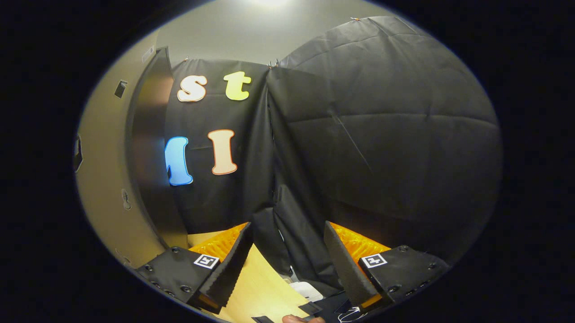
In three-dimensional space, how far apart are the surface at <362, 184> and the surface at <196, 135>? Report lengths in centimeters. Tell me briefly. Best guess: 87.5 cm.
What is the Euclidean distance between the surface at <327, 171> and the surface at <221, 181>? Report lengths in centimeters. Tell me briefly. Looks like 65.6 cm.
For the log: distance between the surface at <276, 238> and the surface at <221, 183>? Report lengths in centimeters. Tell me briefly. approx 61.0 cm
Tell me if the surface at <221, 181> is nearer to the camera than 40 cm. no
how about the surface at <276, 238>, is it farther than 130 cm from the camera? no
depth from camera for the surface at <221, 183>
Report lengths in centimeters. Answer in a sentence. That's 84.8 cm.
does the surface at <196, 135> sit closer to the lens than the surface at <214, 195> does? yes
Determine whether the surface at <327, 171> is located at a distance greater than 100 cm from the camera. no
